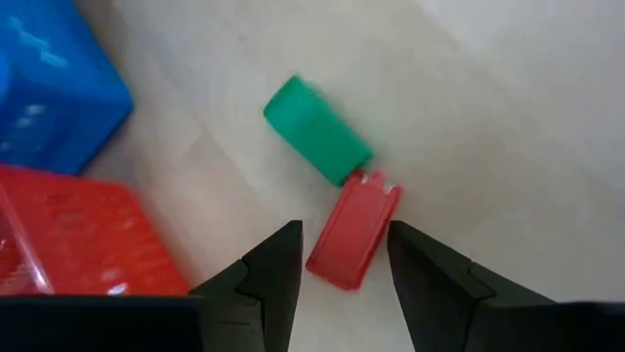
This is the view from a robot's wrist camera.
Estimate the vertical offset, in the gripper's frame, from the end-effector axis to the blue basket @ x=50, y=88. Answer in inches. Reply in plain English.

The TCP, moving up or down in the gripper frame to center on the blue basket @ x=50, y=88, needs to go 1.9 in up.

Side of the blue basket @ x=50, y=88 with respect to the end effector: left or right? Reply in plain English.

From the hand's current position, the blue basket @ x=50, y=88 is to the left.

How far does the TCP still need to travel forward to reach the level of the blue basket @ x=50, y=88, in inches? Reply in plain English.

The gripper's remaining advance to be level with the blue basket @ x=50, y=88 is 0.7 in.

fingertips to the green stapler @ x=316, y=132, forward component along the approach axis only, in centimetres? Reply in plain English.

Looking down the gripper's axis, the fingertips are behind the green stapler @ x=316, y=132 by 0.5 cm.

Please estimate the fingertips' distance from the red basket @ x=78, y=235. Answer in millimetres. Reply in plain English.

The straight-line distance between the gripper tips and the red basket @ x=78, y=235 is 96 mm.

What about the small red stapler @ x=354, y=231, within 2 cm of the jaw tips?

Yes.

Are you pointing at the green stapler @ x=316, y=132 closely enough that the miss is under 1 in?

No.

